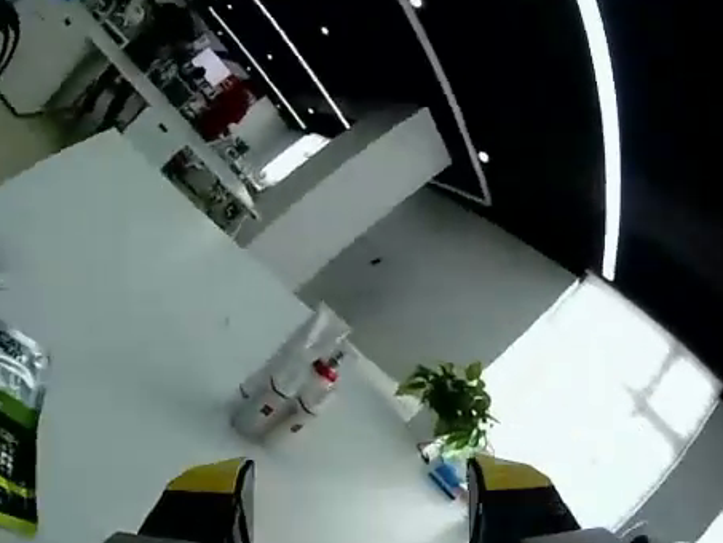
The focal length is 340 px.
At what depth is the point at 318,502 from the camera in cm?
36.2

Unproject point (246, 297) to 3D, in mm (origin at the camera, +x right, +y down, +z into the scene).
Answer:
(-277, 60, 779)

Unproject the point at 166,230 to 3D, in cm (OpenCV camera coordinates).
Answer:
(-40.6, -9.4, 62.1)

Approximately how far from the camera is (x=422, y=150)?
299.6 cm

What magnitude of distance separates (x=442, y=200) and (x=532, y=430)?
2725 mm

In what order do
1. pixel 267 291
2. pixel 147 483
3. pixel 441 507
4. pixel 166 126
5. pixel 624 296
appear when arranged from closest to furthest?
pixel 147 483
pixel 441 507
pixel 267 291
pixel 166 126
pixel 624 296

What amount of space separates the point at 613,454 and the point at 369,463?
90.63 inches

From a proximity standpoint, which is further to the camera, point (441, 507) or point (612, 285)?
point (612, 285)

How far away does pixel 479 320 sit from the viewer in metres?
2.83

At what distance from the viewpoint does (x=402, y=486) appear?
25.61 inches

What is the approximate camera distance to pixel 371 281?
358.2 cm

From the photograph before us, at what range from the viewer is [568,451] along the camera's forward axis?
1.88 m

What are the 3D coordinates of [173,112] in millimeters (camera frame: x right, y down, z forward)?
(-1614, -1432, 2377)

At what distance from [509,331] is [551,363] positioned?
463 mm

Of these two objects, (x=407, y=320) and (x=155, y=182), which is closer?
(x=155, y=182)

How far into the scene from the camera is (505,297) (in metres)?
2.85

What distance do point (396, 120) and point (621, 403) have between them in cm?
303.3

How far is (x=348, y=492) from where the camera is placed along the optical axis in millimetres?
445

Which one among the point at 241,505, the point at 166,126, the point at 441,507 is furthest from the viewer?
the point at 166,126

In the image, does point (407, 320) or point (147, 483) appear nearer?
point (147, 483)

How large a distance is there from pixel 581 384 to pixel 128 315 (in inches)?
110.72

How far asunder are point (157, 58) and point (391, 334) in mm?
3642

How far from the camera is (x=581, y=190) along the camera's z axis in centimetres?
239.8
